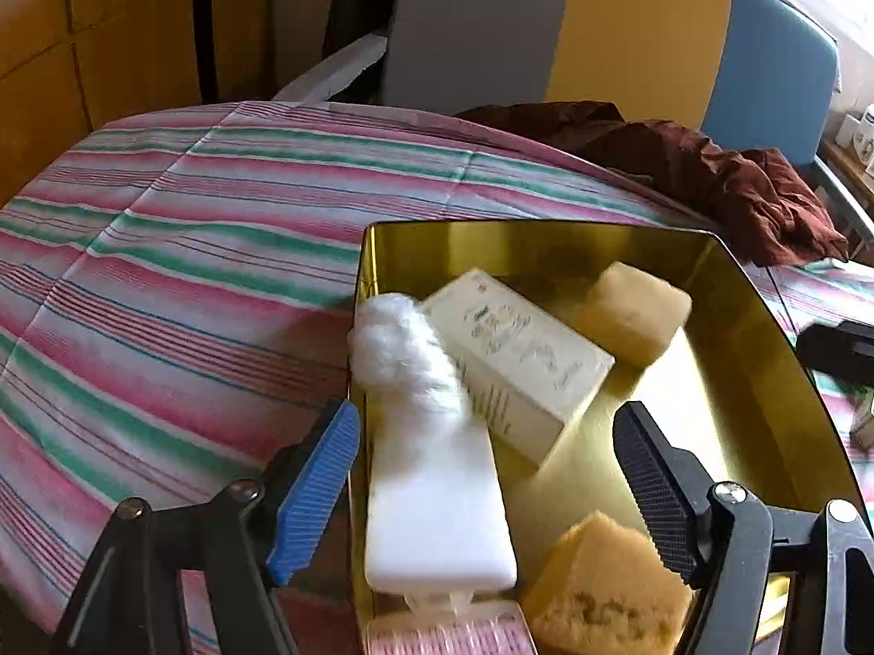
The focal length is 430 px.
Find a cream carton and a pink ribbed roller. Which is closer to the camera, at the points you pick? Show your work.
Cream carton: pixel (522, 353), depth ≈ 20.6 cm
Pink ribbed roller: pixel (453, 650), depth ≈ 11.9 cm
Comparison: 11.9 < 20.6
Answer: pink ribbed roller
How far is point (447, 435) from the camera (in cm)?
18.8
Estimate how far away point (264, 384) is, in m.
0.228
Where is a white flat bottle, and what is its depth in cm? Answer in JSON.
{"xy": [434, 506], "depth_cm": 16.0}
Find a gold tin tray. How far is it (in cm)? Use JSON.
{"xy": [542, 231], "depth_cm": 29.4}
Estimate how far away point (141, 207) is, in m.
0.317
